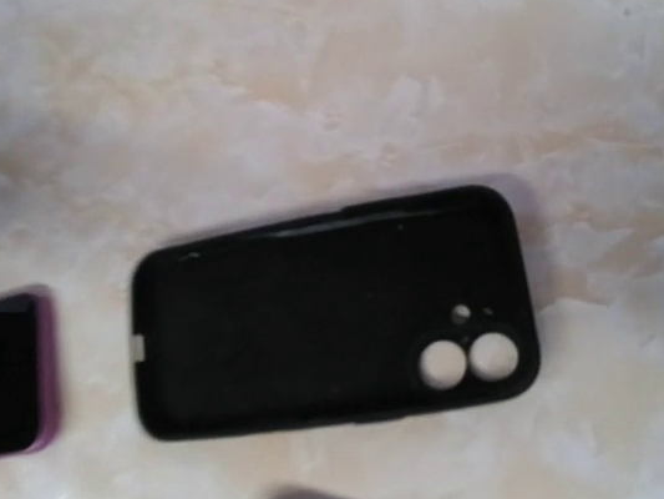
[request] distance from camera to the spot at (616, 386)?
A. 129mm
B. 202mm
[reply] B
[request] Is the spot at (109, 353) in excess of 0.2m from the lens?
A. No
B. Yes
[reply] B
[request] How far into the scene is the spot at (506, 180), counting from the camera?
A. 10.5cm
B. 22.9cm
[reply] B
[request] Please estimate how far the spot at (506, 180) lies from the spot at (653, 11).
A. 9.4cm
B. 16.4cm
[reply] A
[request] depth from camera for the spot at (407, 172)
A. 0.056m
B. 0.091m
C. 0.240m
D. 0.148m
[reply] C
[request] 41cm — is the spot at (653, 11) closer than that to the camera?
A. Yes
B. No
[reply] A
